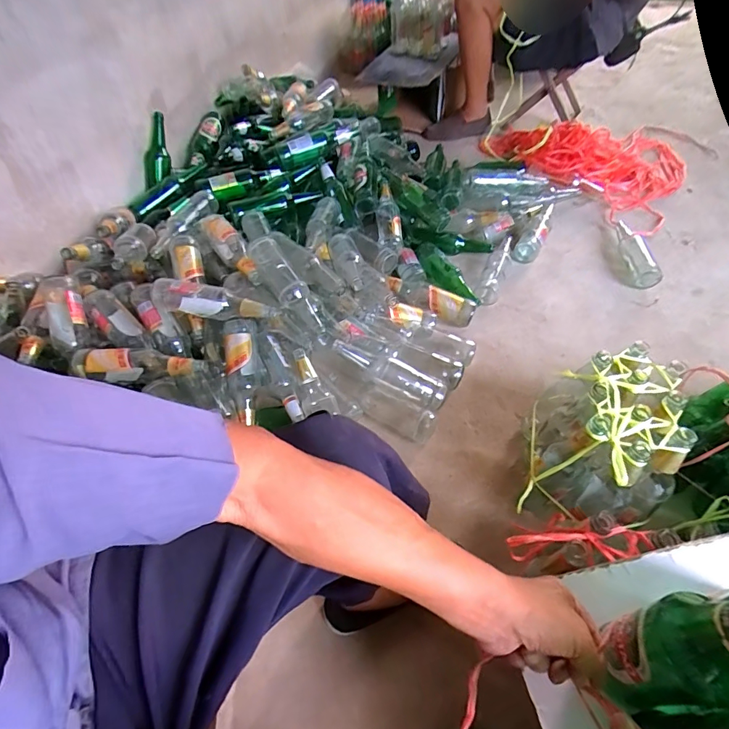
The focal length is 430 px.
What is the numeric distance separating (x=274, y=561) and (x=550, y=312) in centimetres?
96.5

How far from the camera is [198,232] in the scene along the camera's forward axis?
1090 mm

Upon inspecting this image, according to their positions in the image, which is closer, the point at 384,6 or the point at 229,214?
the point at 229,214

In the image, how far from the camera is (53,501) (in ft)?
0.65

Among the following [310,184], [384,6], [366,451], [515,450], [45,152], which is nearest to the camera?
[366,451]

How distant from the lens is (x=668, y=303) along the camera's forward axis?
1.08 metres

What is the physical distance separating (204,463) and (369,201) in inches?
40.69

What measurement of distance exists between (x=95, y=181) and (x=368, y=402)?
0.88 m

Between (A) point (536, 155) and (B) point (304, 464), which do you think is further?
(A) point (536, 155)

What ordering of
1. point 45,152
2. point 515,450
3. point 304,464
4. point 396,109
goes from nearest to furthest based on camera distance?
1. point 304,464
2. point 515,450
3. point 45,152
4. point 396,109

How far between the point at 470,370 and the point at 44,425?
87.2 cm

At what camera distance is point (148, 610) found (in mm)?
373

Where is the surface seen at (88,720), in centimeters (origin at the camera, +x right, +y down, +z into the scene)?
(-21.1, 27.2, 32.7)

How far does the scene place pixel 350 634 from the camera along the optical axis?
26.96 inches

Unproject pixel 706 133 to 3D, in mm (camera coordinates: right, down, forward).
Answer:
(1292, -873, 1614)

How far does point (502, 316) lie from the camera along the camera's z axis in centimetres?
107.1

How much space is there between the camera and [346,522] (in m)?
0.29

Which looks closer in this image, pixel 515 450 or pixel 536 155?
pixel 515 450

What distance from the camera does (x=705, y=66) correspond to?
1.91 m

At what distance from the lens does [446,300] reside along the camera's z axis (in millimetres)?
1027

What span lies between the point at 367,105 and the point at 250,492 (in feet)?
6.13

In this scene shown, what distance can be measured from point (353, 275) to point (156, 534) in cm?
80.7

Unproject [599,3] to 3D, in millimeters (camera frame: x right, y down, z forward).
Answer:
(691, -1063, 1257)
